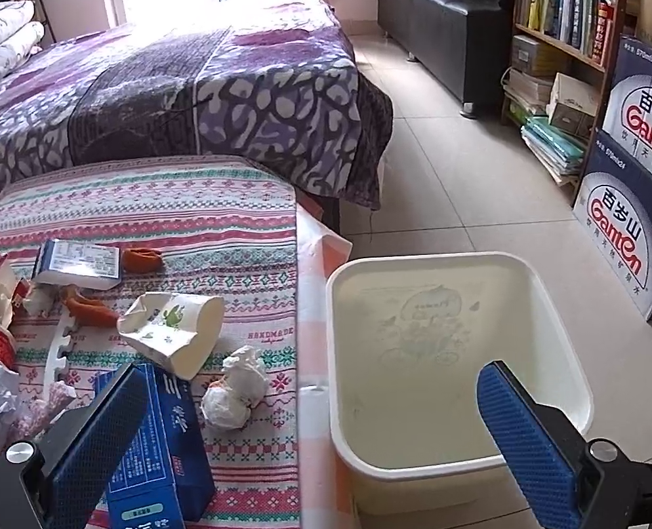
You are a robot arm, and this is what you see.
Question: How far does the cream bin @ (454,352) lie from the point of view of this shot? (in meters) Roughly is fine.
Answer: 0.50 meters

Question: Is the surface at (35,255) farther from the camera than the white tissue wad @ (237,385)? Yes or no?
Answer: yes

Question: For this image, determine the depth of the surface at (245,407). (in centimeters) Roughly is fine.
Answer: 28 centimeters

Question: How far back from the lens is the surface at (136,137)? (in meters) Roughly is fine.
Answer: 0.62 meters

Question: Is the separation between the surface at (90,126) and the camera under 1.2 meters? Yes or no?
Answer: yes

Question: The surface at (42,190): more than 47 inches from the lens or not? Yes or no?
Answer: no

